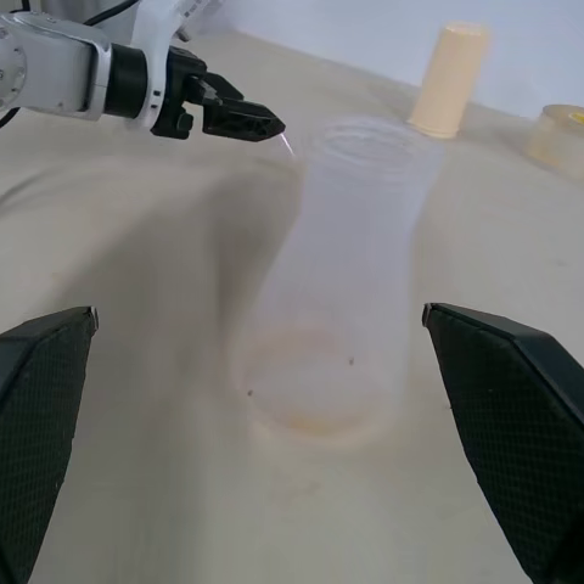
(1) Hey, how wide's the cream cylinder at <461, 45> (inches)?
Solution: Approx. 2 inches.
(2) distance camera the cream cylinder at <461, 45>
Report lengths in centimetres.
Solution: Approx. 52 centimetres.
